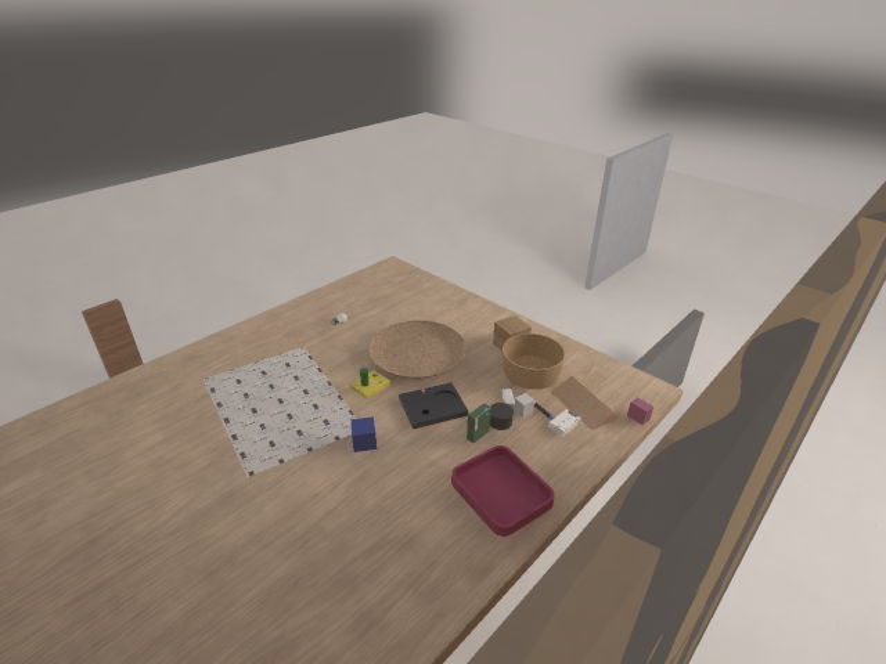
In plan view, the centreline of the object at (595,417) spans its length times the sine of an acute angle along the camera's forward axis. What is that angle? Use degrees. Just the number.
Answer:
62
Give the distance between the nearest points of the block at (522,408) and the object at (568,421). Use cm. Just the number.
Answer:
4.5
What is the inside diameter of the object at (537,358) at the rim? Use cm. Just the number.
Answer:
11.8
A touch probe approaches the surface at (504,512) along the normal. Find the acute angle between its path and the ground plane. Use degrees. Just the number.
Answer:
90
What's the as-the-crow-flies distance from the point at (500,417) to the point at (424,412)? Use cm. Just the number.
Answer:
14.2
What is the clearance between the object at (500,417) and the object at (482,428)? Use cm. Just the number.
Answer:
1.1
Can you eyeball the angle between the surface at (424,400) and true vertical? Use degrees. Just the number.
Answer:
90
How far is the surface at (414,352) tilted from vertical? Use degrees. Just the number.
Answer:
90
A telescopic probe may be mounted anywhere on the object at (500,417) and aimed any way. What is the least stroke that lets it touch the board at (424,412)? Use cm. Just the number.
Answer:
3.7
